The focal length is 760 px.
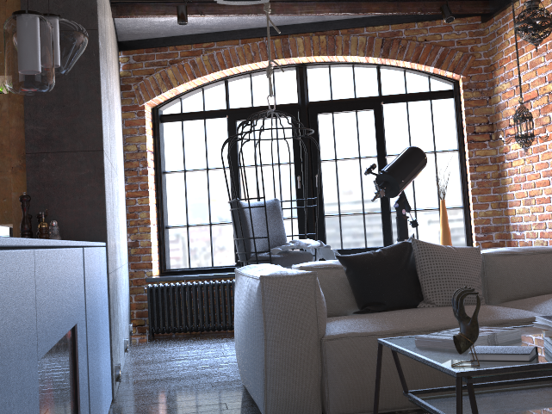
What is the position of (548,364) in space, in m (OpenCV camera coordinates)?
(0.76, 0.44, 2.15)

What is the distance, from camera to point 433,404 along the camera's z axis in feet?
8.77

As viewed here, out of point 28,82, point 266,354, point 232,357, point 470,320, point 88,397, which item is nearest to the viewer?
point 470,320

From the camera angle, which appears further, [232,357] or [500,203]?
[500,203]

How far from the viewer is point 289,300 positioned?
3.36m

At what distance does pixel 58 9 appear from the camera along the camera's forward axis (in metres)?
4.16

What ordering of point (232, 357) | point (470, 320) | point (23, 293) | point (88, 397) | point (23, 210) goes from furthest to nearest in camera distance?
point (232, 357)
point (23, 210)
point (88, 397)
point (470, 320)
point (23, 293)

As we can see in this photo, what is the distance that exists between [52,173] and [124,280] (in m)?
2.02

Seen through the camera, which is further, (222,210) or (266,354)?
(222,210)

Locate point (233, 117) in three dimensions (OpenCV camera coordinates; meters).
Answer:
(-0.40, -0.85, 7.22)

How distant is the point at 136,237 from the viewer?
706 centimetres

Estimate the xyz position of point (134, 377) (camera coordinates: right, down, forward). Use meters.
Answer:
(-0.88, 1.06, 4.83)

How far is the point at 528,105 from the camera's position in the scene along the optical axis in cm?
596

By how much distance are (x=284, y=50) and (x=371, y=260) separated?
3.34m

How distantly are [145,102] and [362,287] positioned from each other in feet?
12.3

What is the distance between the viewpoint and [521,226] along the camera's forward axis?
20.4 feet

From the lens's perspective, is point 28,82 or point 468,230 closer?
point 28,82

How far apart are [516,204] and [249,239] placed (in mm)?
2372

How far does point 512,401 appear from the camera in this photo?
2644 mm

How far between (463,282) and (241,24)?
3.67 m

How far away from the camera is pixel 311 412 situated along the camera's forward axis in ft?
11.0

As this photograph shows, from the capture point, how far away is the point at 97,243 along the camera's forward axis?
3.58 metres

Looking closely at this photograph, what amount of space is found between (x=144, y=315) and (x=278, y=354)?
153 inches
